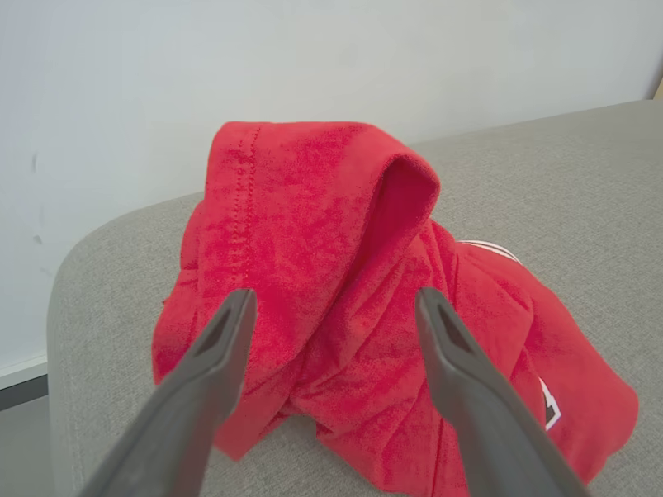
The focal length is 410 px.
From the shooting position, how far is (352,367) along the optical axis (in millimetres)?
128

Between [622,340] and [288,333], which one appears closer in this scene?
[288,333]

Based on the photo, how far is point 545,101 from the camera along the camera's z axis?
2.192 ft

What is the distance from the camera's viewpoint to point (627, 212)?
0.981ft

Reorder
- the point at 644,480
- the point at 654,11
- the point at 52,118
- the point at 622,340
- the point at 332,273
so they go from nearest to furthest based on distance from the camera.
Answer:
1. the point at 332,273
2. the point at 644,480
3. the point at 622,340
4. the point at 52,118
5. the point at 654,11

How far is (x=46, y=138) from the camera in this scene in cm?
42.8

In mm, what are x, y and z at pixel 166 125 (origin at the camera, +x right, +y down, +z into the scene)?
(-183, -136, 468)

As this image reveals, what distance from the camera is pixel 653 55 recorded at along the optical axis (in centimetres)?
70.6

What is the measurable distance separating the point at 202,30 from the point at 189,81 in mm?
52

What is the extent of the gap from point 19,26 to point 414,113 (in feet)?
1.467

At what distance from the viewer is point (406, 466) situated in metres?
0.132

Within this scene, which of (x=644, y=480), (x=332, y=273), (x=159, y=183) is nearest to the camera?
(x=332, y=273)

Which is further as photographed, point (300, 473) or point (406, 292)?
point (300, 473)

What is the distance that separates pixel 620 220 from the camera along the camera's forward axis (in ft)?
0.949

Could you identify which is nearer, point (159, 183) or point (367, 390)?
point (367, 390)

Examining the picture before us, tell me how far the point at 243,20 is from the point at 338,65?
4.76 inches

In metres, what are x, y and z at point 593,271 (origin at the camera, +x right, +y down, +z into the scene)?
(0.164, 0.014, 0.242)

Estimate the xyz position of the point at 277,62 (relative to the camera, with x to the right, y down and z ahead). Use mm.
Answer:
(-61, -210, 480)

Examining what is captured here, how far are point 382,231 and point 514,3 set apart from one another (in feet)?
1.899

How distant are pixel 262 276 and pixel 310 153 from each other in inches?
1.58

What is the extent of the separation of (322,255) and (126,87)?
1.357 feet

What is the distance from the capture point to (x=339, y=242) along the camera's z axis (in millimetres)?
117

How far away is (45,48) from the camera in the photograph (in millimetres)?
392
